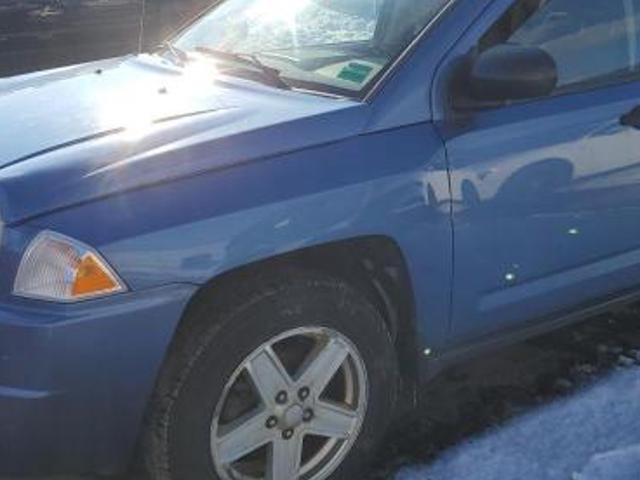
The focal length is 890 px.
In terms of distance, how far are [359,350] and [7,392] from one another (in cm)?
99

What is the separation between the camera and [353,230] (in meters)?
2.55

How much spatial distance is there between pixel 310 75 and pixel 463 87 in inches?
21.3

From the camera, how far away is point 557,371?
143 inches

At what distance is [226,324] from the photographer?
7.89ft

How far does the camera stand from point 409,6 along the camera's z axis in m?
3.05

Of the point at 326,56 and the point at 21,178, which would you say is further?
the point at 326,56

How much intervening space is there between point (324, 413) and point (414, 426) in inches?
26.6

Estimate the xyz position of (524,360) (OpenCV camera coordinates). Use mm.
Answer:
(863, 510, 3739)

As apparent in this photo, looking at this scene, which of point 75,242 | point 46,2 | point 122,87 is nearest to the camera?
point 75,242

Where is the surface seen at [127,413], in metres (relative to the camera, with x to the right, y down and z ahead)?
(-0.50, 0.45, 2.36)

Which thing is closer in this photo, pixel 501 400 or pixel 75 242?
pixel 75 242

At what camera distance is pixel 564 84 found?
306 cm

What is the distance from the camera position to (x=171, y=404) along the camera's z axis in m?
2.39

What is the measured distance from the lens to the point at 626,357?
3.71 meters

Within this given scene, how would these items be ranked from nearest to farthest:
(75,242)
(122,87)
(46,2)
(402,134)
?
(75,242)
(402,134)
(122,87)
(46,2)

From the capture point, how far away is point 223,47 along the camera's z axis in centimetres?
350

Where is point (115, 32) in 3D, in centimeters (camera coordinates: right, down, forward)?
(-214, -218, 928)

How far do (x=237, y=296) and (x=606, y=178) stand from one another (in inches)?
57.5

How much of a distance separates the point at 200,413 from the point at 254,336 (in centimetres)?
25

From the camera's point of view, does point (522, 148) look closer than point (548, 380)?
Yes

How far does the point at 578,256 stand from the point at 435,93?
0.86 m

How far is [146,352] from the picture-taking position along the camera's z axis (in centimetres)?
232
